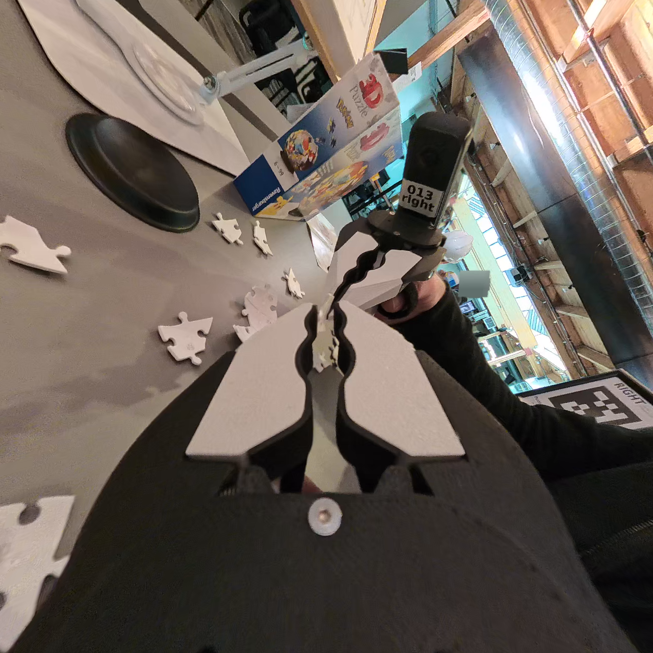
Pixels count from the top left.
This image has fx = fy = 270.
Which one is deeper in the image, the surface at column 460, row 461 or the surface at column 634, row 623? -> The surface at column 634, row 623
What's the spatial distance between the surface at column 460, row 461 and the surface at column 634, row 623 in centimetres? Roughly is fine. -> 28 centimeters
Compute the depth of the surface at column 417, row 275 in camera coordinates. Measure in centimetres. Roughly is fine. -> 21 centimeters
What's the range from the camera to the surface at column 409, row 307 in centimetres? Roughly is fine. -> 23 centimeters
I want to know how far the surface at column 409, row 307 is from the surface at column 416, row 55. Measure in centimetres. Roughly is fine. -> 513 centimeters
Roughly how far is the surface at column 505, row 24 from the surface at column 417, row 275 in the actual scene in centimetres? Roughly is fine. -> 482 centimeters
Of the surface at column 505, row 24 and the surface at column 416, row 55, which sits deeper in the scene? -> The surface at column 416, row 55
